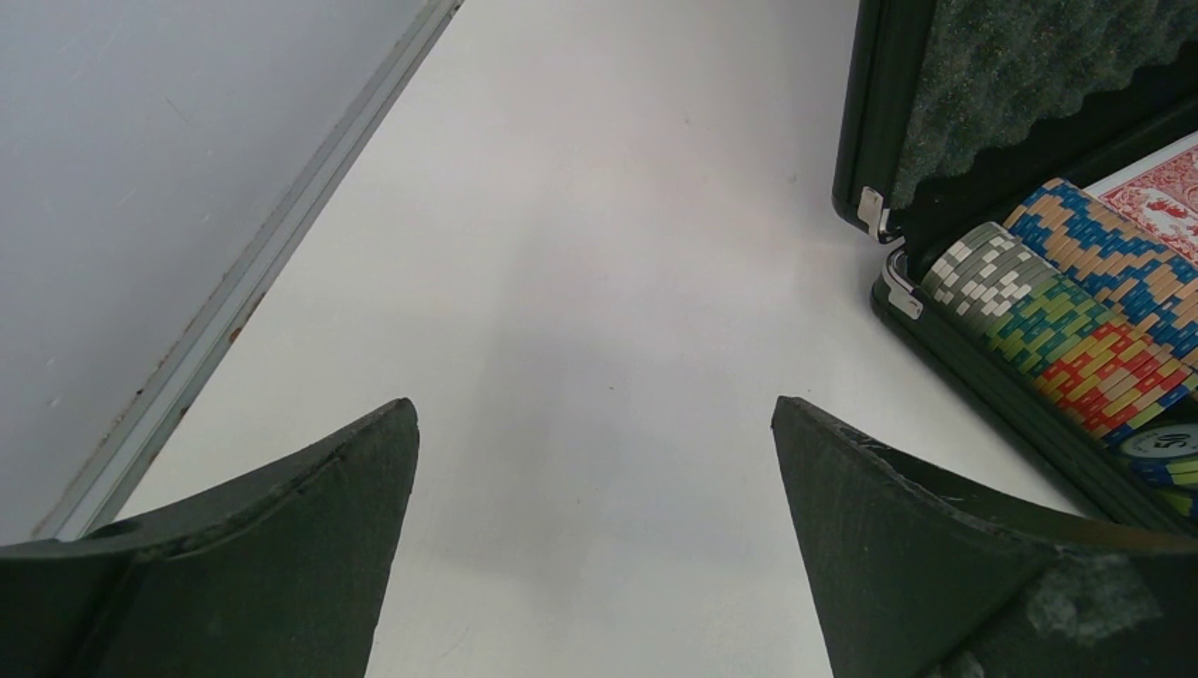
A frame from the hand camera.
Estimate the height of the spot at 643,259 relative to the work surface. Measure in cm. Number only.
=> 0.0
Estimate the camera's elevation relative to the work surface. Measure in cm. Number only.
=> 22.8
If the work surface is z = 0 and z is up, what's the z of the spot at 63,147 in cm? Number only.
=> 7.2
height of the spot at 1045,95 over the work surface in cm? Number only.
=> 6.1
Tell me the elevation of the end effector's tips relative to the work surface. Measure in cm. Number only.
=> 9.3
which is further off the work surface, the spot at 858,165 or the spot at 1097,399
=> spot at 858,165
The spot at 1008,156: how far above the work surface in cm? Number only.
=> 4.5
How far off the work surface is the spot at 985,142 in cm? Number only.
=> 5.4
